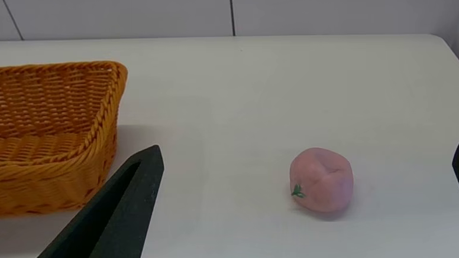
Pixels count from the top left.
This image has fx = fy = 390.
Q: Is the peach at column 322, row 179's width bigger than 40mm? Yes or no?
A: Yes
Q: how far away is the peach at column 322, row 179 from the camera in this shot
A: 35.3cm
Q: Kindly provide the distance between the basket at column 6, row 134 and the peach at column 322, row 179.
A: 40.0cm
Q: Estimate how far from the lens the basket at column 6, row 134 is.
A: 47.6cm
